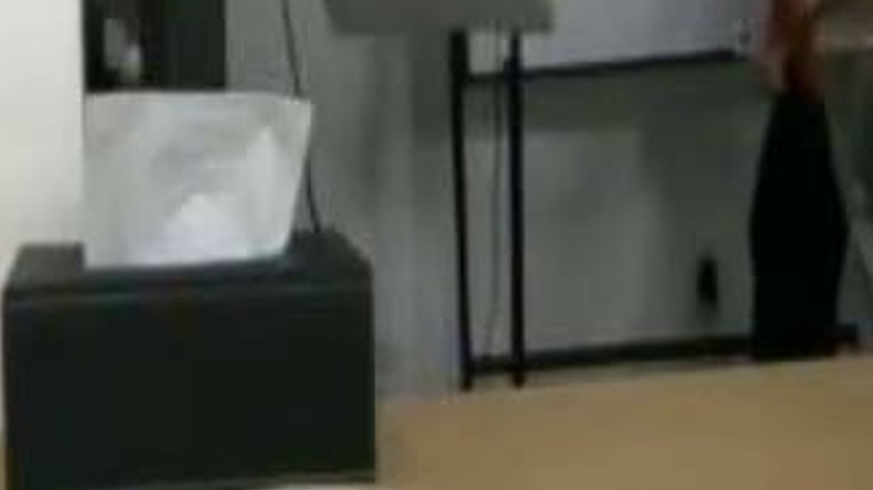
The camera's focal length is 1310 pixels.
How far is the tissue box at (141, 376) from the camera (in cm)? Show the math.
Real size ≈ 19.7 cm
Opposite edges: (4, 383), (370, 366)
Apparent size = sqrt((370 - 4)^2 + (383 - 366)^2) = 366 px
Distance from the camera = focal length * real size / apparent size = 1310 * 19.7 / 366 = 70.5 cm
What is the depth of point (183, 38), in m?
1.019
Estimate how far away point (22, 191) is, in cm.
86.0
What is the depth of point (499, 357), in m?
3.112
